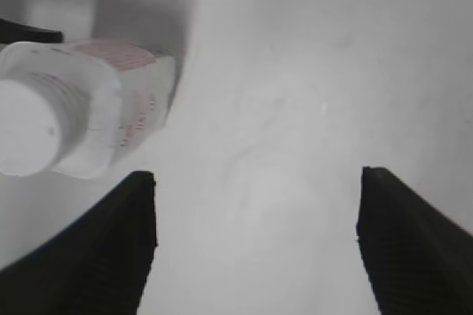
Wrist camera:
The side of the gripper that the cap near (16,124) is on is the left.
With the gripper as reference, the bottle near (110,122) sits to the left.
The cap near (16,124) lies at roughly 17 cm from the camera.
Projected onto the approach axis, the distance from the fingertips to the bottle near (110,122) comes to 8 cm.
